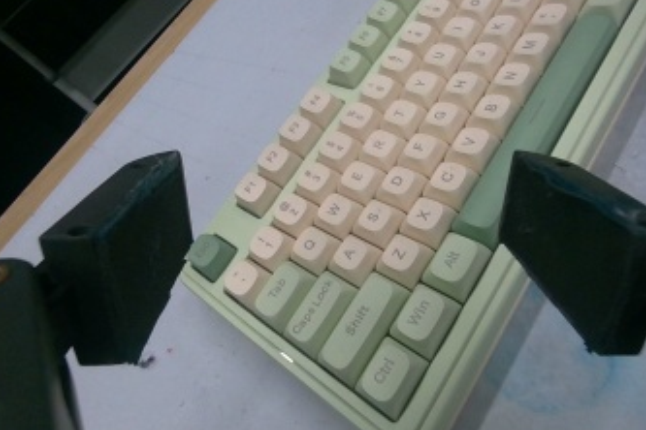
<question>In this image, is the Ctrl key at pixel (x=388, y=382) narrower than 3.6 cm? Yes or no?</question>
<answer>Yes.</answer>
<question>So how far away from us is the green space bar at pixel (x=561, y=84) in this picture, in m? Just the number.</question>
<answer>0.172</answer>
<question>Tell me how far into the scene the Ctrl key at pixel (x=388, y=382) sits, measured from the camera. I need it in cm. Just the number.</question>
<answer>14.2</answer>
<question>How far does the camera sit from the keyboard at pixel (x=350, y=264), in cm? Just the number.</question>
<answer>17.0</answer>
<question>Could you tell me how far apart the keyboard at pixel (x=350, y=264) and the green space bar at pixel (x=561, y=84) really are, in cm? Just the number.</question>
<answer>11.4</answer>
